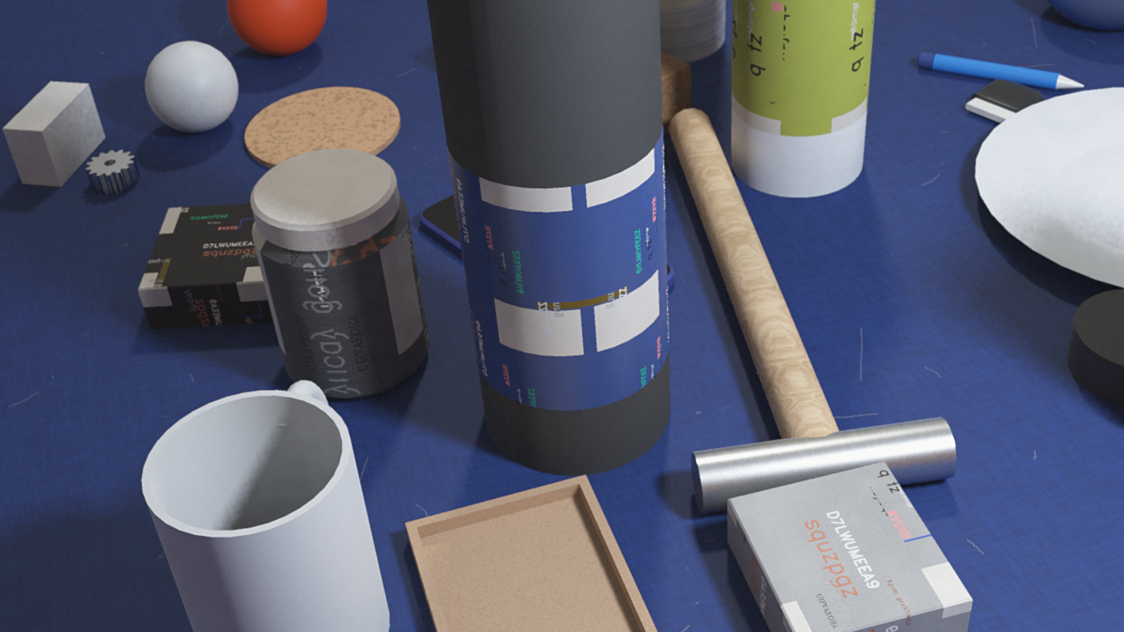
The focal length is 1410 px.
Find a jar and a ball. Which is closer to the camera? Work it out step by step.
Jar: pixel (340, 272), depth ≈ 63.1 cm
Ball: pixel (191, 87), depth ≈ 85.8 cm
Comparison: 63.1 < 85.8
Closer to the camera: jar
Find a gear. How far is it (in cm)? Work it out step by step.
Pixel: (112, 172)
Opposite edges: (89, 180), (136, 165)
Size in pixels = √((136 - 89)² + (180 - 165)²) = 49 px
True size ≈ 2.8 cm
Depth = focal length × true size / size in pixels = 1410 × 2.8 / 49 = 80.6 cm
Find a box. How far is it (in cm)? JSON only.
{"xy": [205, 269], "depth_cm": 73.1}
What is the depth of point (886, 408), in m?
0.65
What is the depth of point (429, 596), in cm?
57.1
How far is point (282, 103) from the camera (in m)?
0.91
